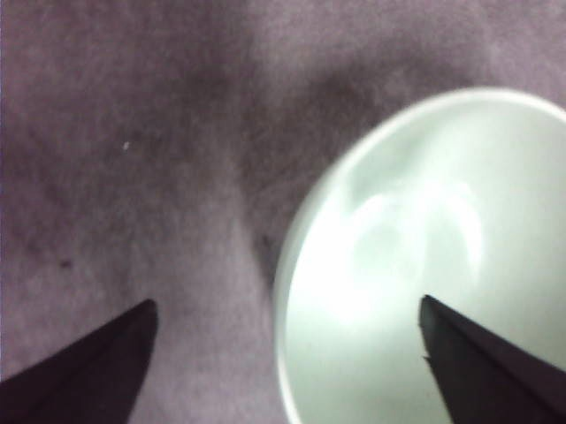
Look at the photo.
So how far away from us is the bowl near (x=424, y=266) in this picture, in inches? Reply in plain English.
The bowl near (x=424, y=266) is at a depth of 7.2 in.
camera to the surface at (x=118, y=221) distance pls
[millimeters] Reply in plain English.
The surface at (x=118, y=221) has a depth from the camera of 149 mm.
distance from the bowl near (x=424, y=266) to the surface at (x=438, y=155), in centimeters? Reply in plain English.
In the real scene, the bowl near (x=424, y=266) and the surface at (x=438, y=155) are separated by 5.3 cm, point to point.
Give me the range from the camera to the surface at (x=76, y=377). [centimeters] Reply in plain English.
In camera coordinates, the surface at (x=76, y=377) has a depth of 8.3 cm.
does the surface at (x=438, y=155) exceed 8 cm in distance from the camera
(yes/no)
Yes.
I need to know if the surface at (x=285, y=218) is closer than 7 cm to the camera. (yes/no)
No.
